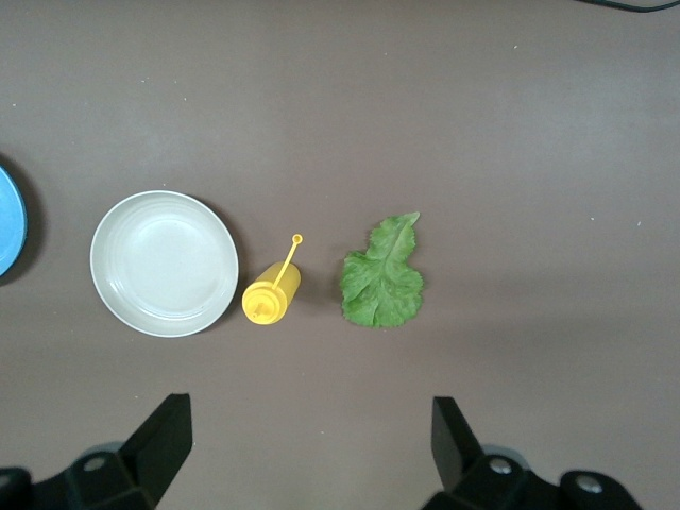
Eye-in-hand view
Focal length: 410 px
I need to move sideways to line up with the yellow squeeze bottle located at (268, 298), and the move is 62 mm to the left.
The forward distance from the fingertips along the gripper's axis to the lettuce leaf located at (380, 287) is 391 mm.
The side-to-side move that centers the gripper on the lettuce leaf located at (380, 287) is 66 mm to the right.
The forward distance from the fingertips along the gripper's axis to the yellow squeeze bottle located at (268, 298) is 254 mm.
